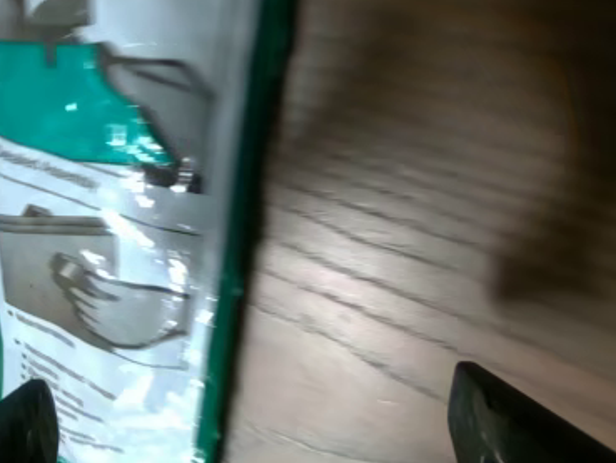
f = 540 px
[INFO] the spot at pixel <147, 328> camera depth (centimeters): 12.3
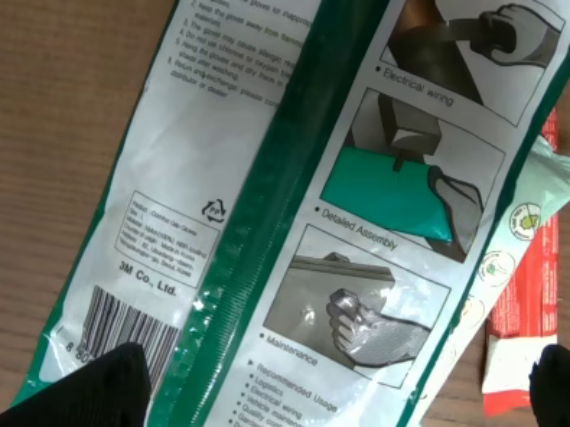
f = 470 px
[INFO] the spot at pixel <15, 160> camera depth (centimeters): 18.5
